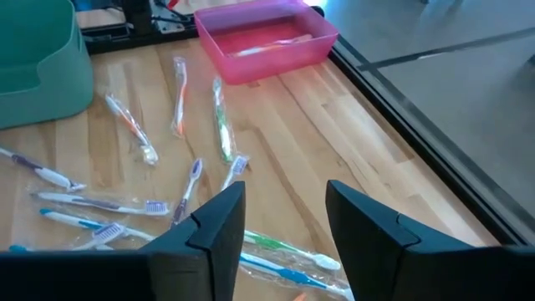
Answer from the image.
<question>Report the horizontal and vertical correction that brings the gripper in line with the toothbrush @ (252, 262). Measure in mm. Roughly is fine. Use a full sentence.</question>
<answer>The lateral and vertical move bringing the gripper in line with the toothbrush @ (252, 262) is 28mm to the left and 186mm down.</answer>
<question>How far is the green bin @ (45, 62) from the end of the gripper fingers, in mm? Roughly is fine. Use a full sentence.</question>
<answer>The distance from the fingertips to the green bin @ (45, 62) is 411mm.</answer>
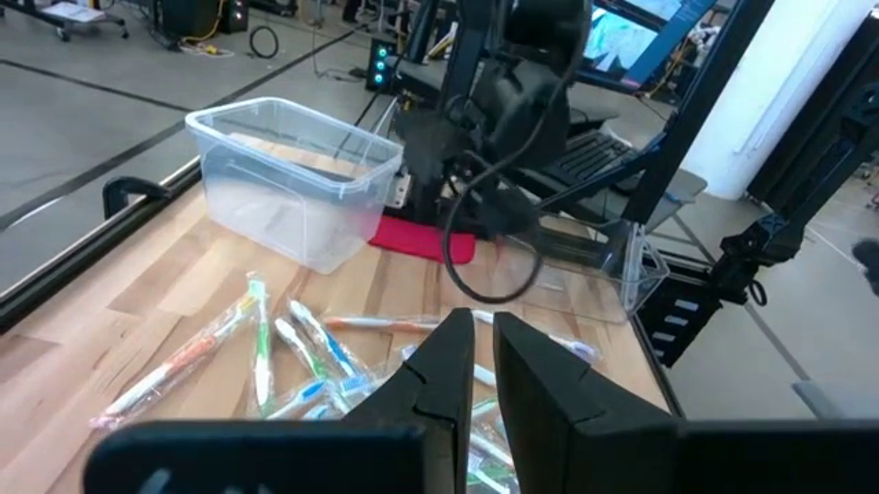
<question>How far is the toothbrush @ (300, 313) from the end of the gripper fingers, in mm? Roughly is fine. Use a full sentence.</question>
<answer>The distance from the fingertips to the toothbrush @ (300, 313) is 446mm.</answer>
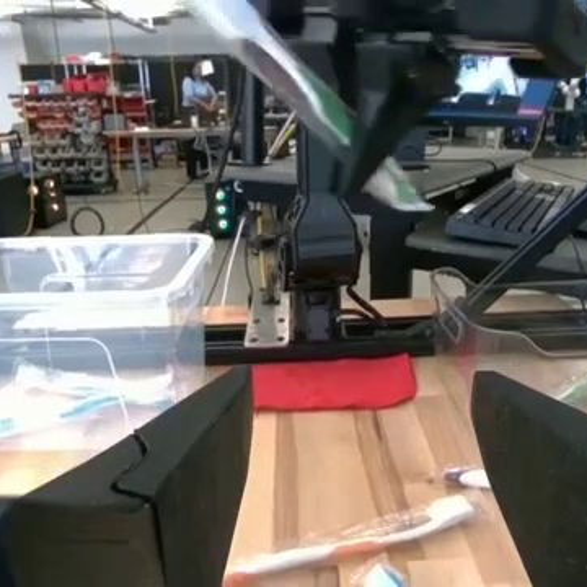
<question>How far is the toothbrush @ (450, 511) from the end of the gripper fingers, in mm? Roughly is fine. Use a full sentence.</question>
<answer>The distance from the fingertips to the toothbrush @ (450, 511) is 299mm.</answer>
